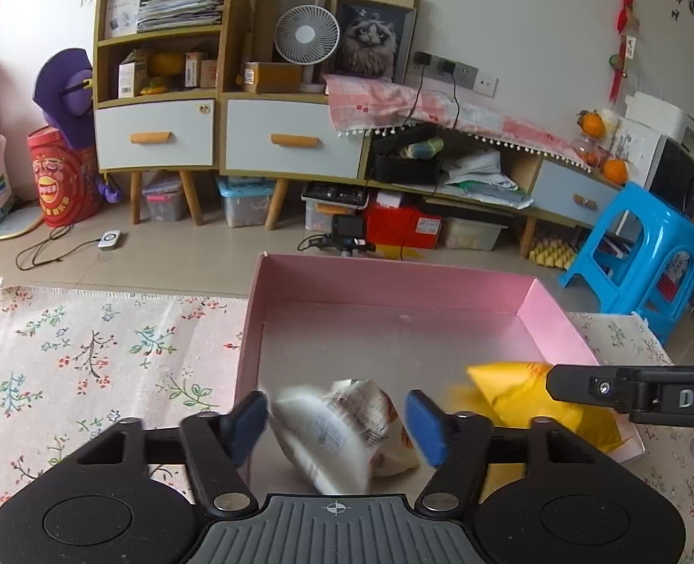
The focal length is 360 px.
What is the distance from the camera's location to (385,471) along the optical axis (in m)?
0.155

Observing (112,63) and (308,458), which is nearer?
(308,458)

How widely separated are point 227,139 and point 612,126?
1.412 meters

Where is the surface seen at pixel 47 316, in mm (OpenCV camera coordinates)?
(-261, 23, 228)

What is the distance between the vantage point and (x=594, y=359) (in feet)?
0.720

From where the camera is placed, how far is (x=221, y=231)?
101.2 centimetres

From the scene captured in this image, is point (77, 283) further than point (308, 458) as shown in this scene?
Yes

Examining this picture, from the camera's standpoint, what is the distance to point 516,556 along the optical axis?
3.8 centimetres

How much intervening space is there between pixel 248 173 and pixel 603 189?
3.841 ft

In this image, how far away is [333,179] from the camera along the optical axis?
0.953m

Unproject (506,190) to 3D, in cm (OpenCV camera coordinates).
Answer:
(48.4, -28.5, 98.7)

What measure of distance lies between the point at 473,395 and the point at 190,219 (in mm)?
1040

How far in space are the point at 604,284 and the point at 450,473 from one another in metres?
1.120

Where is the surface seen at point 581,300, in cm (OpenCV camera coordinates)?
(81.7, 4.6, 104.3)

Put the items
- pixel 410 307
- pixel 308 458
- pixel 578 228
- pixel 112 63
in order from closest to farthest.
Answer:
pixel 308 458
pixel 410 307
pixel 112 63
pixel 578 228

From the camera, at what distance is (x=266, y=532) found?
0.046m

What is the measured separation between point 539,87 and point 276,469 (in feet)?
4.648

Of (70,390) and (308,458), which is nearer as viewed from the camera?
(308,458)

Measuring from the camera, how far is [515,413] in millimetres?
180

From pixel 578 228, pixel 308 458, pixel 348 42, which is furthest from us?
pixel 578 228

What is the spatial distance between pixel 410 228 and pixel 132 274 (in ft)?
2.603

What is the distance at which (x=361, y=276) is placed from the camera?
0.930ft

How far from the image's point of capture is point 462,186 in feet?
3.199
